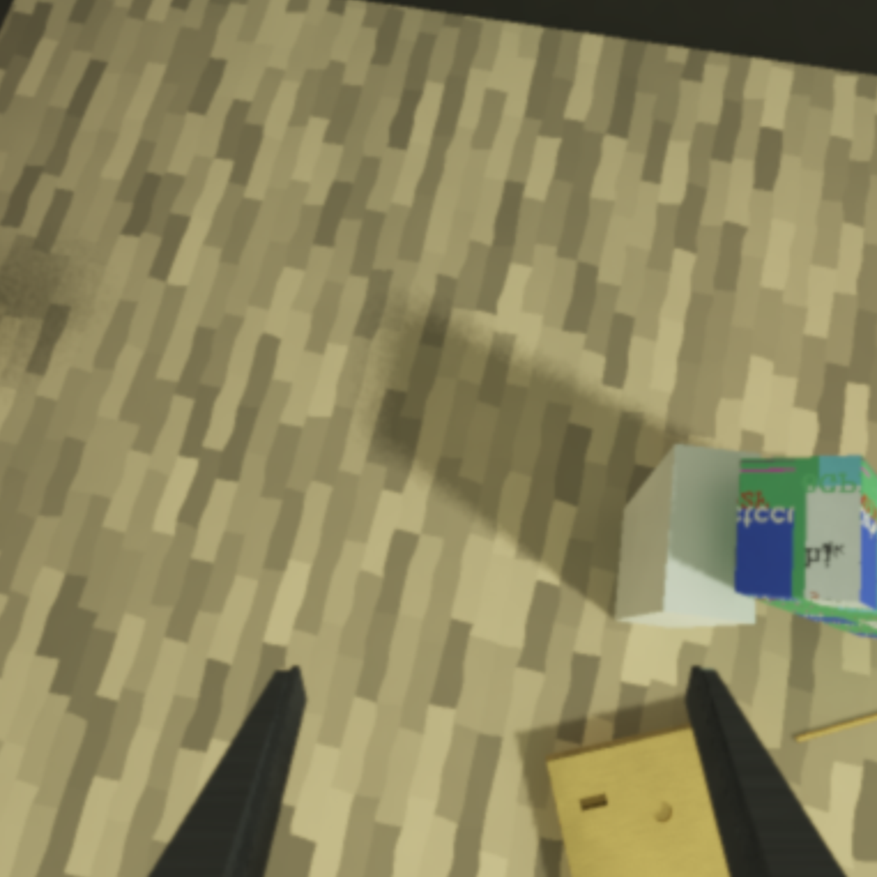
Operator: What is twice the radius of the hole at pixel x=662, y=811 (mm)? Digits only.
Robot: 11
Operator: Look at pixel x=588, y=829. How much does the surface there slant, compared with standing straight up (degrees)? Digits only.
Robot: 90
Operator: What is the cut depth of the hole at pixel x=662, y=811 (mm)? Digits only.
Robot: 5
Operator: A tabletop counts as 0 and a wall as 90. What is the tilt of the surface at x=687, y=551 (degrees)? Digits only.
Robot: 0
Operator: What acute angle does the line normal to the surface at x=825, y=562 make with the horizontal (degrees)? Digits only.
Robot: 56
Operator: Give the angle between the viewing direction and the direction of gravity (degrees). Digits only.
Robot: 16
